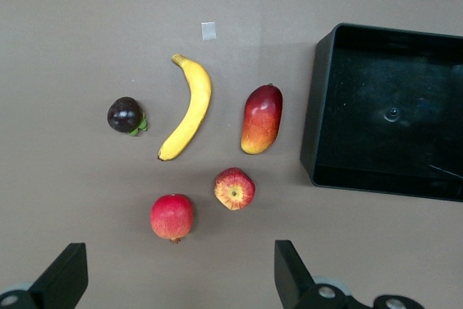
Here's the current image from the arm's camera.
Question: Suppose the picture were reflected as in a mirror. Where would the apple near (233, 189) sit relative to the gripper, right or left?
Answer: Left.

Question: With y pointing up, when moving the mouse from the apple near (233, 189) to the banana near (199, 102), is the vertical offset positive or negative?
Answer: Positive.

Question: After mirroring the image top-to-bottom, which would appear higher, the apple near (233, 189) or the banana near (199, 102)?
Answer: The apple.

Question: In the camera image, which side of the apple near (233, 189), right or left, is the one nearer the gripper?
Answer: Left.

